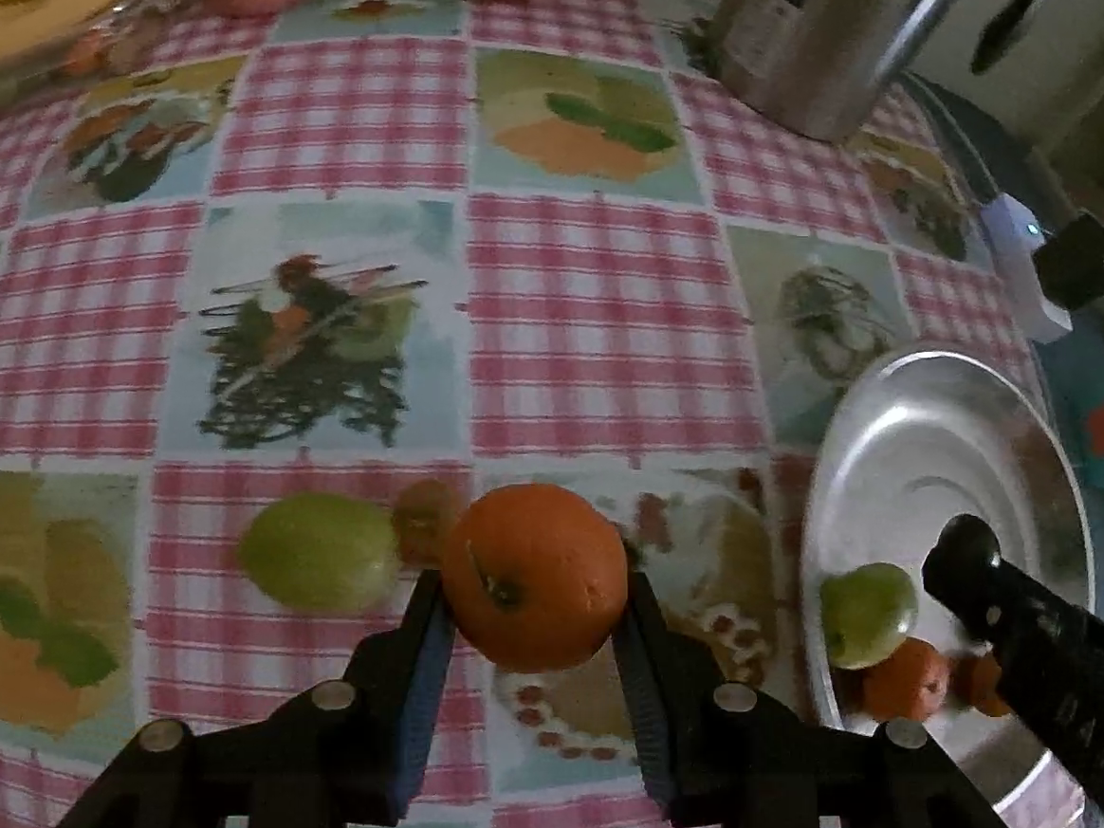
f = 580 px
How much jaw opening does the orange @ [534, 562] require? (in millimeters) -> 33 millimeters.
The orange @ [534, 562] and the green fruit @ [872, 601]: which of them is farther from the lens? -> The green fruit.
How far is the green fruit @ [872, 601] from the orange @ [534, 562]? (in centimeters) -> 15.6 centimeters.
